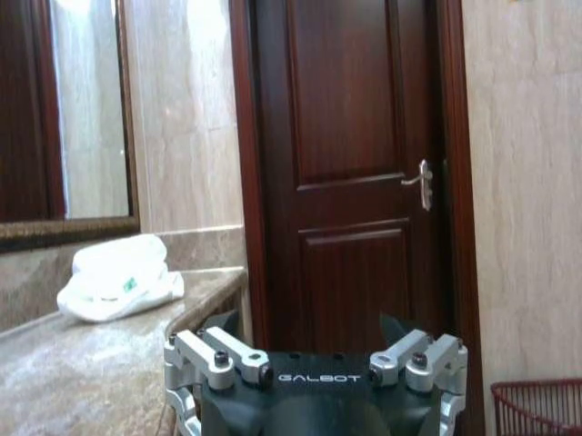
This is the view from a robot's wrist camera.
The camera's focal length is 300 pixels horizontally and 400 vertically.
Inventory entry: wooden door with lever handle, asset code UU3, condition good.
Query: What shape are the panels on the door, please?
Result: Rectangular
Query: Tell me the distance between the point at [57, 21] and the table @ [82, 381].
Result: 130.6 centimetres.
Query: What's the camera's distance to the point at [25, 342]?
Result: 57.9 centimetres.
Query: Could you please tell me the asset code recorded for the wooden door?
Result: UU3
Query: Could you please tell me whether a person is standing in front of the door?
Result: No, nobody is there.
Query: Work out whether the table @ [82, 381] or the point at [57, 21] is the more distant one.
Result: The point at [57, 21].
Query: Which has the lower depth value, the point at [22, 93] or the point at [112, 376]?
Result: The point at [112, 376].
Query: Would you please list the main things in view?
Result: Door, mirror, counter, white bundle, red basket, gripper
